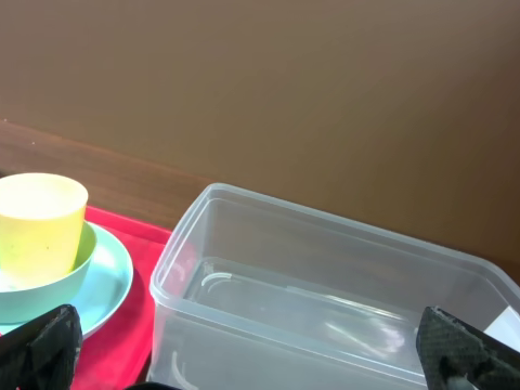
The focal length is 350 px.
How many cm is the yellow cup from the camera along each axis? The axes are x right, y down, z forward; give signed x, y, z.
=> (-17.2, 0.6, 27.9)
